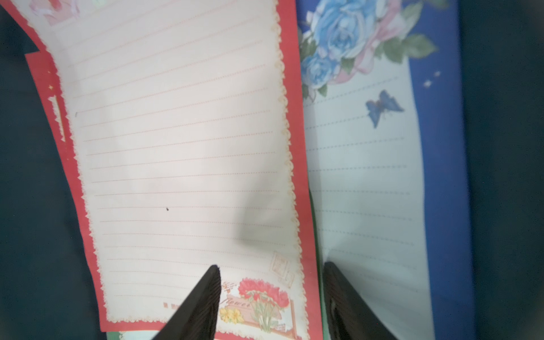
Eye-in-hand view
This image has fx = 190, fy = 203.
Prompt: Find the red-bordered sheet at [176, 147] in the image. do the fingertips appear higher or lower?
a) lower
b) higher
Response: a) lower

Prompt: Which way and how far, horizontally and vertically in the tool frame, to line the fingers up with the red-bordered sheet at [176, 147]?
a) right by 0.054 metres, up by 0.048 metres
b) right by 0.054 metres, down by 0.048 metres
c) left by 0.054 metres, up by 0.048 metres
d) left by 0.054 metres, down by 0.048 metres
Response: c) left by 0.054 metres, up by 0.048 metres

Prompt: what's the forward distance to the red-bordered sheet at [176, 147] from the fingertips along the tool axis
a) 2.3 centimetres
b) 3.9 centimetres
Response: b) 3.9 centimetres

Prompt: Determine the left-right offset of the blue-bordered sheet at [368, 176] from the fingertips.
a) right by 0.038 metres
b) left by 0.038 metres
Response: a) right by 0.038 metres

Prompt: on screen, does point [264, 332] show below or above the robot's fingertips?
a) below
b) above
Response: a) below

